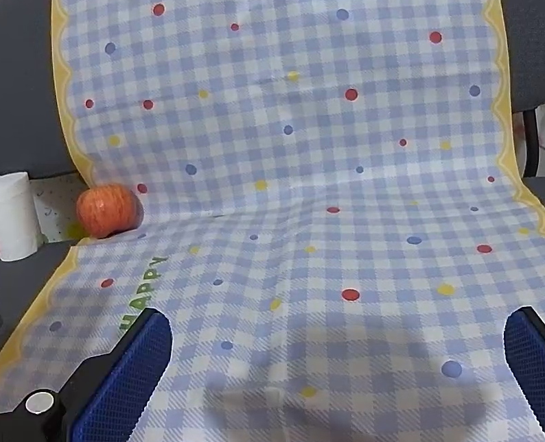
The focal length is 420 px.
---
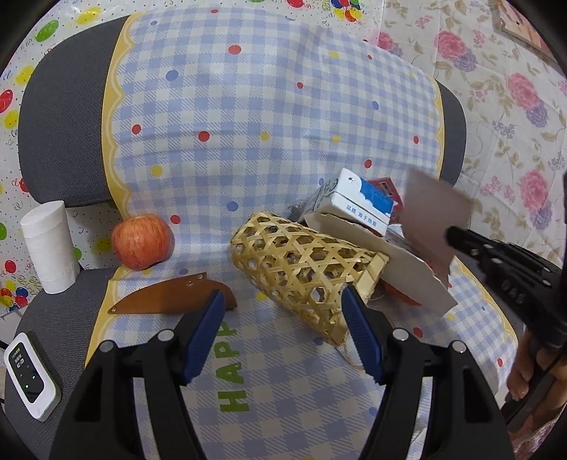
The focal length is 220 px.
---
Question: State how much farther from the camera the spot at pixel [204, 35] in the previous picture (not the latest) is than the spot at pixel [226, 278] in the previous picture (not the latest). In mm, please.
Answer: 65 mm

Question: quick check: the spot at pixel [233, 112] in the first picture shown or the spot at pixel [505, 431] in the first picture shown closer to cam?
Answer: The spot at pixel [505, 431] in the first picture shown

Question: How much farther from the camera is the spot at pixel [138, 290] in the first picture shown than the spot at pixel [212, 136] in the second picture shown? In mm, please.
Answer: 197 mm

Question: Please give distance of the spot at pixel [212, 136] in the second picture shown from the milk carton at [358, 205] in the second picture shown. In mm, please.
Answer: 174 mm

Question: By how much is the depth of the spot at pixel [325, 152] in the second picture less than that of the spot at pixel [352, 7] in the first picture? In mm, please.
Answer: 165 mm

